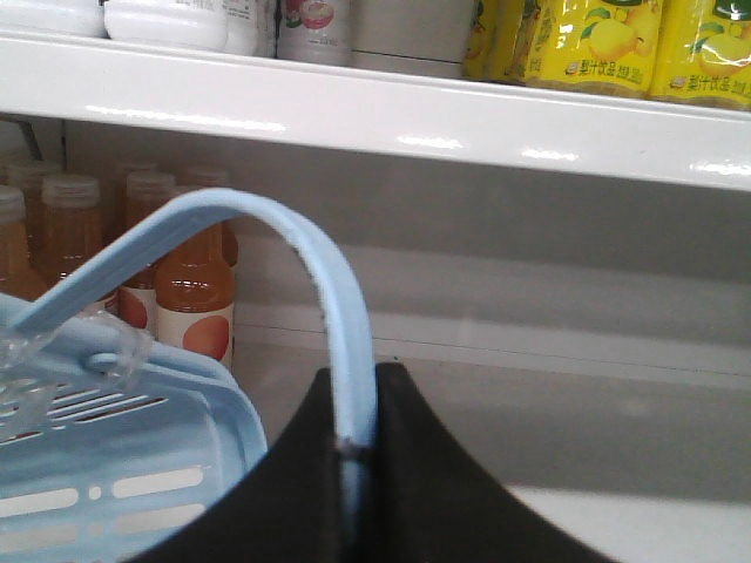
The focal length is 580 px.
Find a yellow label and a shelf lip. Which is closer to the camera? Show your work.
Yellow label: at (590, 41), depth ~ 32.1 cm
Shelf lip: at (100, 81), depth ~ 22.7 cm
Comparison: 22.7 < 32.1
Answer: shelf lip
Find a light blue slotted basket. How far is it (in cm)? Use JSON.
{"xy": [126, 458], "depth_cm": 25.5}
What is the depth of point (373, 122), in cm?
23.4
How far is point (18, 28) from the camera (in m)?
0.265
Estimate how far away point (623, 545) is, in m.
0.423
